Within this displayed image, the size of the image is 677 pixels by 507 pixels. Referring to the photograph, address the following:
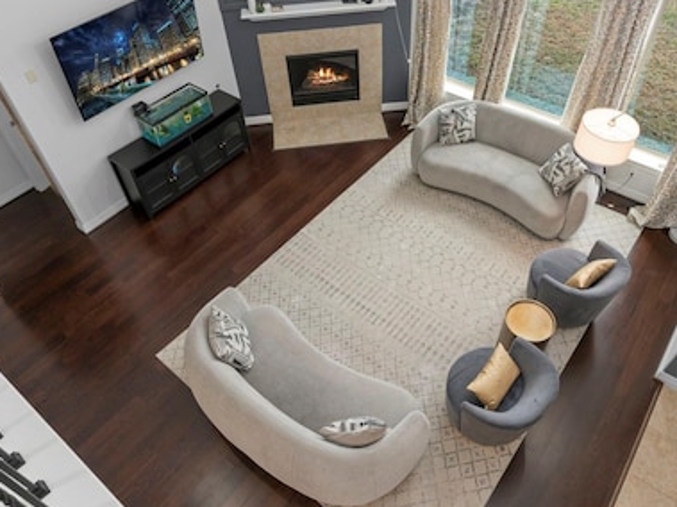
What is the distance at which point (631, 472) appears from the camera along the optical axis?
4.18 m

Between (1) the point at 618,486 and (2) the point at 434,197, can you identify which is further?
(2) the point at 434,197

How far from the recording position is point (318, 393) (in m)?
4.24

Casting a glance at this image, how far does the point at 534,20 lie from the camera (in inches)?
233

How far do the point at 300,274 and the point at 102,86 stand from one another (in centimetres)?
276

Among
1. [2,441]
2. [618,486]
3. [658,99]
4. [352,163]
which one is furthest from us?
[352,163]

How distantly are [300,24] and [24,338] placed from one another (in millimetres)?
4484

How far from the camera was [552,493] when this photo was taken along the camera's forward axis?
4.12 metres

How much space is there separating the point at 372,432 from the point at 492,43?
15.0ft

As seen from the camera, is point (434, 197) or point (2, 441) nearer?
point (2, 441)

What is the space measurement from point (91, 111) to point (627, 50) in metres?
5.32

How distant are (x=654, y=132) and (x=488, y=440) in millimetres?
3870

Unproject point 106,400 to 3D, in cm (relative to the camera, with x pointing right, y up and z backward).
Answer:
(-194, -123, -484)

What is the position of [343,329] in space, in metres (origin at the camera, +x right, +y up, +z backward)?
(0.06, -0.69, -5.19)

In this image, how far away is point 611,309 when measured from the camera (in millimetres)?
5140

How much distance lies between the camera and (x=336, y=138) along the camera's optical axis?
23.4 feet

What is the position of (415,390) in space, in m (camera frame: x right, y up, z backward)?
(0.65, -1.14, -4.72)

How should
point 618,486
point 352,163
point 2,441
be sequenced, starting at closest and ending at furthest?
point 2,441, point 618,486, point 352,163

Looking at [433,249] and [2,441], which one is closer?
[2,441]

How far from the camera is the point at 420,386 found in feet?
15.6

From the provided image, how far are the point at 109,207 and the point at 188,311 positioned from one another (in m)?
1.83

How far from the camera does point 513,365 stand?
409 cm

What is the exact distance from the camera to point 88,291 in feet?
18.6
